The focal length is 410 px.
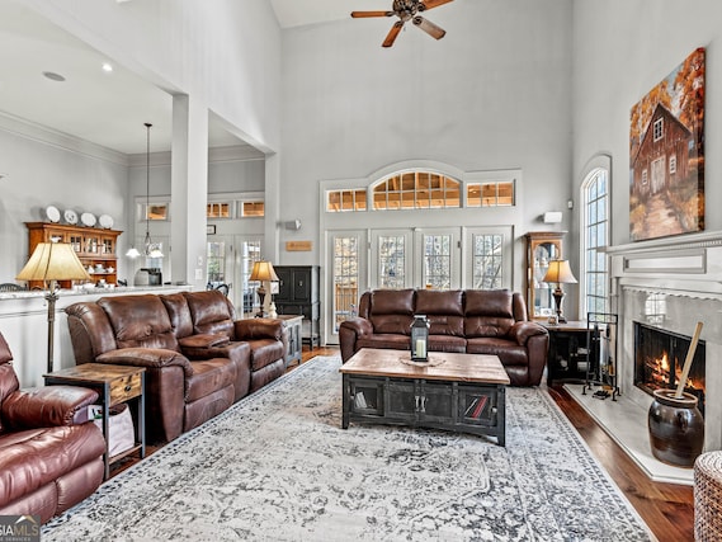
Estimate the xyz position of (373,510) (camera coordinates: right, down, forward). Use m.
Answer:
(0.07, 1.26, 2.13)

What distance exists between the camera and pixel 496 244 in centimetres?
638

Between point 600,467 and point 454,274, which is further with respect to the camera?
point 454,274

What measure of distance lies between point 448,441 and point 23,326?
3.23 metres

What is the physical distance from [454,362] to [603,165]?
317cm

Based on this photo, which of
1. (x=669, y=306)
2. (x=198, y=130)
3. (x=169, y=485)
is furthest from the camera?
(x=198, y=130)

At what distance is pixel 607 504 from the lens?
219cm

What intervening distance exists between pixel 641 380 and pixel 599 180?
264 cm

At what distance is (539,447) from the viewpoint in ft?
9.59

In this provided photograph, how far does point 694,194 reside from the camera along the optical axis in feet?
9.74

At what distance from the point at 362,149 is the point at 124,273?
564cm

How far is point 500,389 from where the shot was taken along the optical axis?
2980 millimetres

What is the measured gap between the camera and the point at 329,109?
712cm

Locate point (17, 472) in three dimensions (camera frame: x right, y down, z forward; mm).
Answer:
(-1495, 877, 1782)

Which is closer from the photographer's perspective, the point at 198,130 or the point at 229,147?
the point at 198,130

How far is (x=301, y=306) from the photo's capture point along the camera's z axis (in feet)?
22.3

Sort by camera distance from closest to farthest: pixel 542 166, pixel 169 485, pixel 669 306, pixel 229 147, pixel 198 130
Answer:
pixel 169 485
pixel 669 306
pixel 198 130
pixel 542 166
pixel 229 147

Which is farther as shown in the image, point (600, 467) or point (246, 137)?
point (246, 137)

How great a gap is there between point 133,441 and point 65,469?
2.48ft

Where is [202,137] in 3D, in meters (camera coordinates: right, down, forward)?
(-2.03, -1.70, 5.21)

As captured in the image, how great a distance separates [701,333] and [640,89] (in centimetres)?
240

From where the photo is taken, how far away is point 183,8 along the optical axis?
16.1 feet

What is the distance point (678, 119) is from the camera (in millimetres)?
3194
